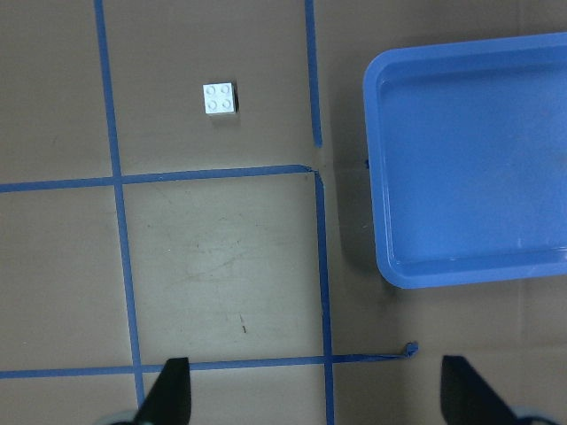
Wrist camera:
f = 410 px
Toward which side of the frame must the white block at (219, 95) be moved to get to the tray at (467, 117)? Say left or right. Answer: Right.
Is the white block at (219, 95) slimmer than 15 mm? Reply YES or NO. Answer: NO.
